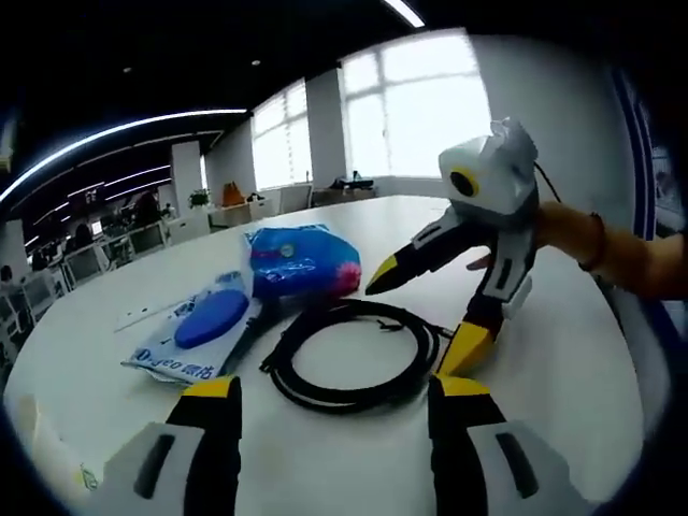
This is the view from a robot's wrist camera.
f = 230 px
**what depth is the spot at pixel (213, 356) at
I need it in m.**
0.159 m

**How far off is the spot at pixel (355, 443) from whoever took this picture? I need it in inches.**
4.2 in

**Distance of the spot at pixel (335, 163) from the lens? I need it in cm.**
266.6 cm

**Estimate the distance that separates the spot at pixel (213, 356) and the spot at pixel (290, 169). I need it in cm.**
374.3 cm

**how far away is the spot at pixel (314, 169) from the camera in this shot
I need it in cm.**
294.6 cm

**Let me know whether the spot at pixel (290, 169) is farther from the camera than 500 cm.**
no

